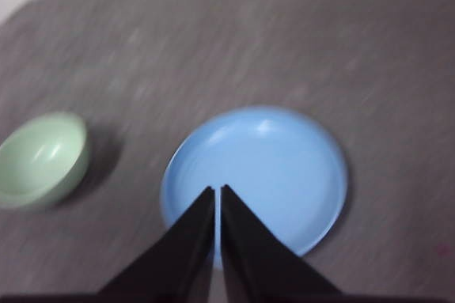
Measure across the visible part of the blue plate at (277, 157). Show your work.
True size ≈ 20.5 cm
Edge pixels: (161, 198), (346, 171)
Size in the image = √((346 − 161)² + (198 − 171)²) = 187 px
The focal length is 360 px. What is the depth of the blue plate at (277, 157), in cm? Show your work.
Distance = focal length × true size ÷ size in the image = 360 × 20.5 ÷ 187 = 39.5 cm
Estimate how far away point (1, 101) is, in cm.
65.8
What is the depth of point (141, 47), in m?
0.666
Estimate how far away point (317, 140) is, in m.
0.414
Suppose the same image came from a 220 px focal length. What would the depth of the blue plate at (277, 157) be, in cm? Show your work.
Distance = focal length × true size ÷ size in the image = 220 × 20.5 ÷ 187 = 24.1 cm
